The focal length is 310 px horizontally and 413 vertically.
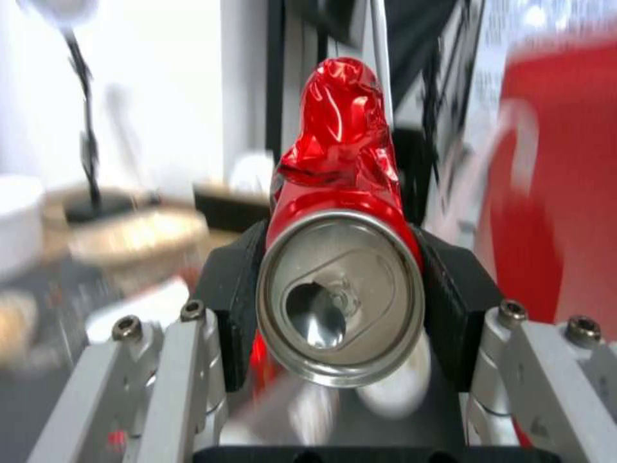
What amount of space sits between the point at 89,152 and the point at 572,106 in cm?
90.4

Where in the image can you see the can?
(340, 257)

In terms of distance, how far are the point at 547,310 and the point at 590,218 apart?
48 millimetres

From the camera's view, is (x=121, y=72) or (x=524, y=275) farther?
(x=121, y=72)

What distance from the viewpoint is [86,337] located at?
0.414m

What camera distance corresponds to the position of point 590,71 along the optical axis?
0.528 ft

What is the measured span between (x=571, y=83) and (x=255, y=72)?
86.8 centimetres

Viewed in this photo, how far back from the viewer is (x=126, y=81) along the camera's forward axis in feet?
2.773

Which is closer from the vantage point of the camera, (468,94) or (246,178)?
(246,178)

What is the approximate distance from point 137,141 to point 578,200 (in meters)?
0.970

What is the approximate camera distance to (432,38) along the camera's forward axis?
120.1 cm

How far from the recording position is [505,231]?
0.234 metres

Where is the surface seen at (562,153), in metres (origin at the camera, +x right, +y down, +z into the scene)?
(0.145, -0.034, 0.178)

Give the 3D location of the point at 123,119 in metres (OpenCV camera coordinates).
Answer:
(-0.528, -0.238, 0.877)

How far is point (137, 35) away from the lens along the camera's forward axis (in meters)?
0.804

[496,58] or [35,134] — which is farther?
[496,58]

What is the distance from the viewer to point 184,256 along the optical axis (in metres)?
0.494

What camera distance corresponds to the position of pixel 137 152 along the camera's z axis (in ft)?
2.914
